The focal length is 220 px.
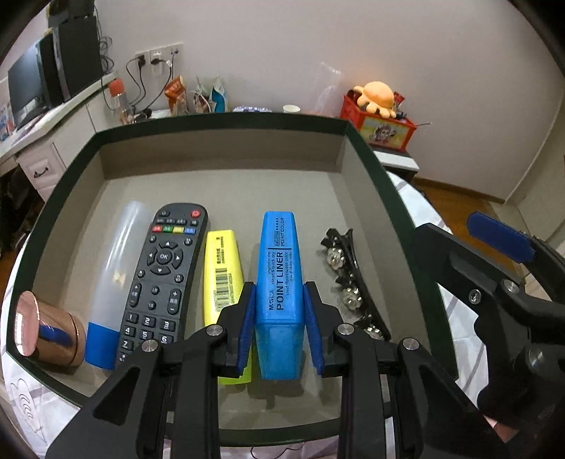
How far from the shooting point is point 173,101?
759 millimetres

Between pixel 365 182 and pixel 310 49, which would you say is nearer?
pixel 365 182

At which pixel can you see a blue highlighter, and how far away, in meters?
(279, 279), 0.111 meters

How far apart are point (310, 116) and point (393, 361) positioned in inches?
8.16

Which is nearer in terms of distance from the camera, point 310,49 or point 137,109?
point 310,49

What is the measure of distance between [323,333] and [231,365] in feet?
0.117

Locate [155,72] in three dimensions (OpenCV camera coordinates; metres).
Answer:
(-0.566, -0.739, 0.682)

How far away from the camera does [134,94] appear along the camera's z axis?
2.435ft

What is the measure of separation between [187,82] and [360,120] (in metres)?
0.806

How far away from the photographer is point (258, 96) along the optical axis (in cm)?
88.2

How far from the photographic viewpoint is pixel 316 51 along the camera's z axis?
0.702 meters

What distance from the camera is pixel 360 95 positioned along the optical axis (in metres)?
0.797

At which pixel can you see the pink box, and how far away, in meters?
(219, 141), 0.197 meters

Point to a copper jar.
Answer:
[42,332]

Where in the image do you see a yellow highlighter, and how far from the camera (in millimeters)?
(222,272), 132 millimeters

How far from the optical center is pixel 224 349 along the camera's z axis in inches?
2.75

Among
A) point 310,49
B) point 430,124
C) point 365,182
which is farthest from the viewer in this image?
point 430,124

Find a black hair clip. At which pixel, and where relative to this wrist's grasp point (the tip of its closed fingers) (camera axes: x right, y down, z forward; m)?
[347,282], offset (0.047, -0.001, 0.008)

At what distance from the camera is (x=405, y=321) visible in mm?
114

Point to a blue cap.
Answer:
(102, 346)

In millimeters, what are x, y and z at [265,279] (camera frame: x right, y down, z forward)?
(-6, 25, 111)

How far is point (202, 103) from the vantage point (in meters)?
0.767

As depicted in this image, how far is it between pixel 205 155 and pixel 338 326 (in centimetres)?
19.6
